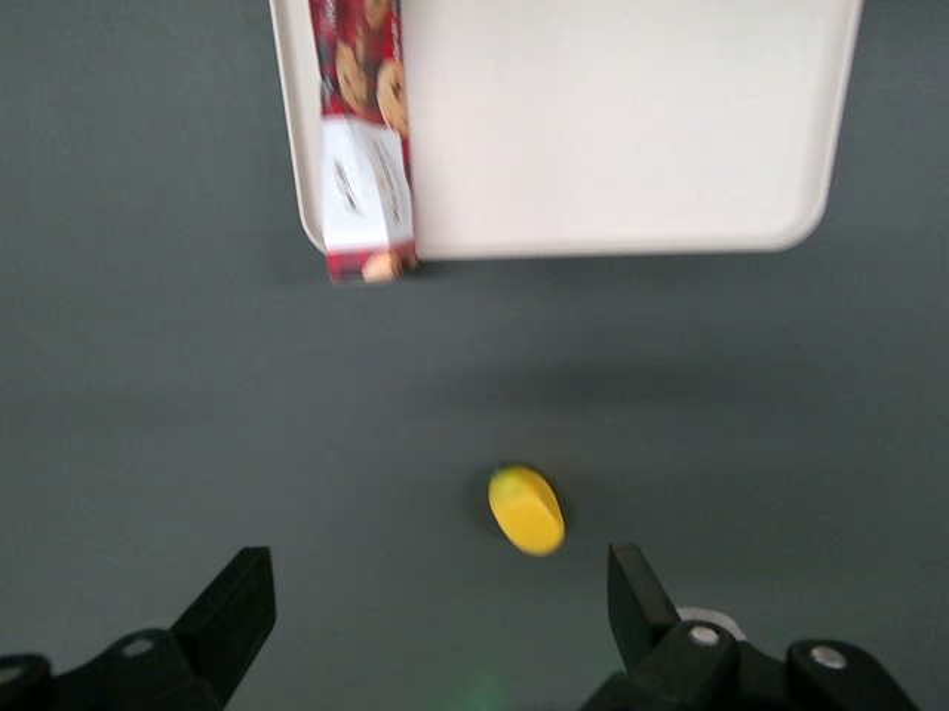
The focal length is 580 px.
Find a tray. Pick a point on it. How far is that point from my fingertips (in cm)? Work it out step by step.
Where the fingertips would meet: pixel (435, 547), depth ~ 16.3 cm
Tray: pixel (622, 120), depth ~ 38.1 cm
Ahead = object depth - fingertip depth = 38.1 - 16.3 = 21.8 cm
Right of the fingertips ~ 10.8 cm
Down from the fingertips ~ -21.4 cm
Distance = sqrt(ahead**2 + right**2 + down**2) = sqrt(21.8**2 + 10.8**2 + (-21.4)**2) = 32.4 cm
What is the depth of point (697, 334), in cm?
43.7
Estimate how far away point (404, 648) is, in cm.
55.6
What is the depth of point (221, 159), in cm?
39.6
